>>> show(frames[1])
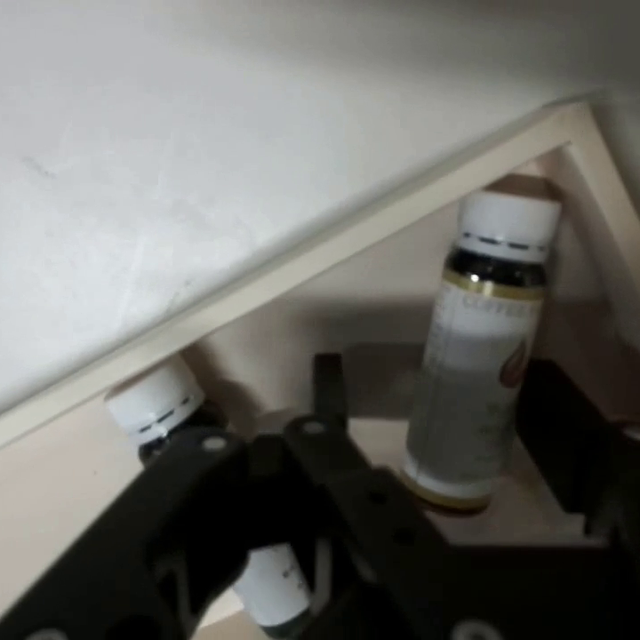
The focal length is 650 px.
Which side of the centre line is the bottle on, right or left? Right
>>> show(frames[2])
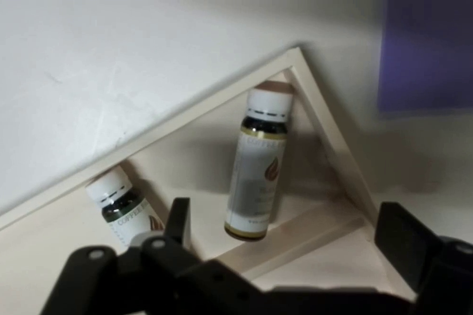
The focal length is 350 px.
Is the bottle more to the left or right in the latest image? Left
